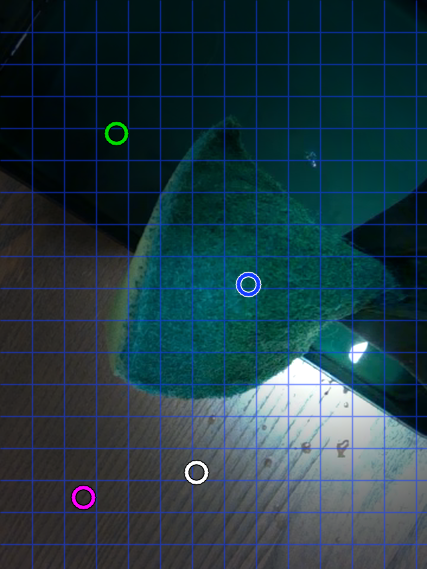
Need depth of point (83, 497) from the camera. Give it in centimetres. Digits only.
19.2

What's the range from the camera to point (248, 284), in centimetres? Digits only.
7.4

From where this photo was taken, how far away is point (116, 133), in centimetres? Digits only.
18.4

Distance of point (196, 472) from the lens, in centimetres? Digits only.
19.8

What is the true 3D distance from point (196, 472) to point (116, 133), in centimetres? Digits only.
17.4

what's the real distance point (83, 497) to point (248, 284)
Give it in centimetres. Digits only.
17.4

